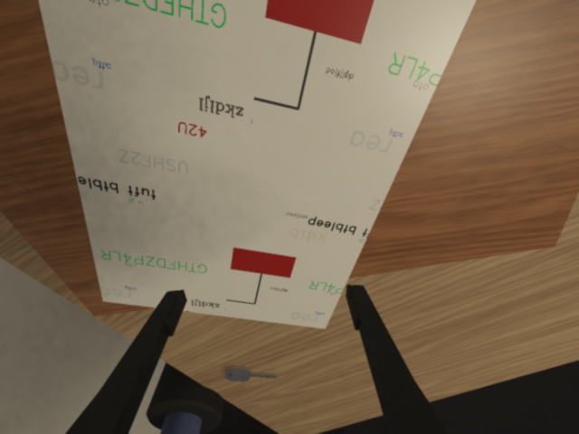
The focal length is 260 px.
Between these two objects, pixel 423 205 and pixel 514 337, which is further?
pixel 514 337

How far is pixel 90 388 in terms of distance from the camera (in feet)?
1.528

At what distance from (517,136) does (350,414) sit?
1.269 feet

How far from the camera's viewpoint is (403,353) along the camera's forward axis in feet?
0.938

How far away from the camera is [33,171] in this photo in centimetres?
17.0

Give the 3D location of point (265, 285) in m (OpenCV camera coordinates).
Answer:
(-0.021, 0.060, 0.227)

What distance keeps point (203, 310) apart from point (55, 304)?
0.434 meters

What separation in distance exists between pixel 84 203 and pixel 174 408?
25.8 cm

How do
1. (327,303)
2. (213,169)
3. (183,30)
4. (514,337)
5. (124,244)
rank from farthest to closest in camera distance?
1. (514,337)
2. (327,303)
3. (124,244)
4. (213,169)
5. (183,30)

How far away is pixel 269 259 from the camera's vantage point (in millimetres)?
212

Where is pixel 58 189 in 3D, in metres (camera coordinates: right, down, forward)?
(-0.158, -0.019, 0.176)

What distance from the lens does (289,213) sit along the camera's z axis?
0.623 ft

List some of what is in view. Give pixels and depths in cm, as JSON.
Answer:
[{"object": "key", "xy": [244, 373], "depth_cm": 29.4}]

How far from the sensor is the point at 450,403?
1.955 metres

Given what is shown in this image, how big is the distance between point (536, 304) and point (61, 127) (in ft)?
1.352

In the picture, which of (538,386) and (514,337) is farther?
(538,386)

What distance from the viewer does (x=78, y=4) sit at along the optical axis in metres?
0.126

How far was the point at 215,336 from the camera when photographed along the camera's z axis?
0.264 metres
